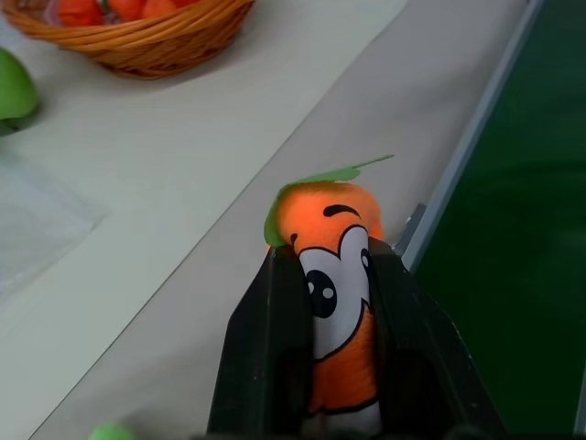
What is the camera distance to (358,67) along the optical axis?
1.169 feet

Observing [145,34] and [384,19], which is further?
[384,19]

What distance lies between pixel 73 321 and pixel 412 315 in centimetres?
23.0

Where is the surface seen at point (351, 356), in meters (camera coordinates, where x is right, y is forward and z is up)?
(0.011, 0.066, -0.025)

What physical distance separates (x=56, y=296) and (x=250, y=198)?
145 millimetres

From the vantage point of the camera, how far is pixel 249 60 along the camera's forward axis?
1.213 ft

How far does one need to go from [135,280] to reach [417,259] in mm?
179

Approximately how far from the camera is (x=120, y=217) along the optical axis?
26.8 cm

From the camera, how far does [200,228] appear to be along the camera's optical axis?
10.20 inches

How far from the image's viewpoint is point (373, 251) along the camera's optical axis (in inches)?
3.17

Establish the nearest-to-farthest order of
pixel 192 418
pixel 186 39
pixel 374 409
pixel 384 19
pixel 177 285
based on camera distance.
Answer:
pixel 374 409 < pixel 192 418 < pixel 177 285 < pixel 186 39 < pixel 384 19

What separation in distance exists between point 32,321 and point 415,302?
0.817 feet

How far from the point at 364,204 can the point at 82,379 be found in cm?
20.3

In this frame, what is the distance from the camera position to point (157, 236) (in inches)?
10.13

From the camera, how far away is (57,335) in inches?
8.64

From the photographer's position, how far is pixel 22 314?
0.748 feet

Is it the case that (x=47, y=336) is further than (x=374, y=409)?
Yes

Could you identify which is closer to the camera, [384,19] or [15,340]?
[15,340]

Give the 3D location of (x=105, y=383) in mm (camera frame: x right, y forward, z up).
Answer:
(-105, 202, -92)

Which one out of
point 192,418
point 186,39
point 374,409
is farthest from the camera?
point 186,39

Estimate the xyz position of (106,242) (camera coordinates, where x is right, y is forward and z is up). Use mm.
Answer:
(-132, 256, -15)

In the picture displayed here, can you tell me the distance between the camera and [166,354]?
210 mm

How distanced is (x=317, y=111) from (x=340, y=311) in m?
0.279
